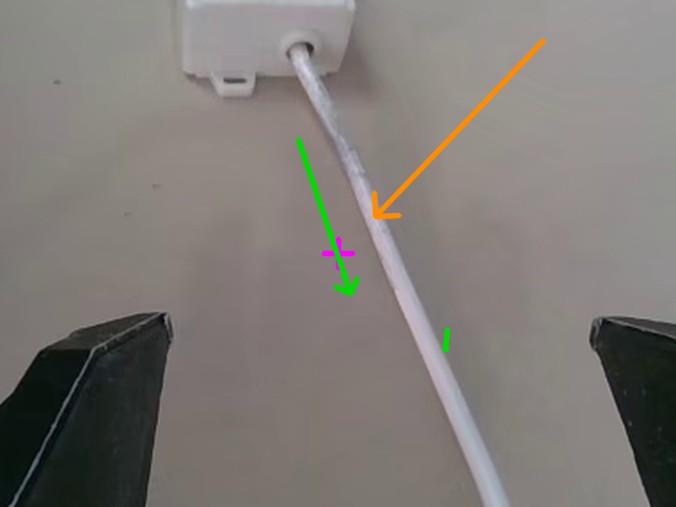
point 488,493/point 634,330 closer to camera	Point 634,330.
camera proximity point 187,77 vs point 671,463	Point 671,463.
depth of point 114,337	0.078 m.
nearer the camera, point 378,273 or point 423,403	Point 423,403.
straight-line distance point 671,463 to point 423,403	0.114 m.
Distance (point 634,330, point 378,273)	0.138 m.
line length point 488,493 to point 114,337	0.124 m.
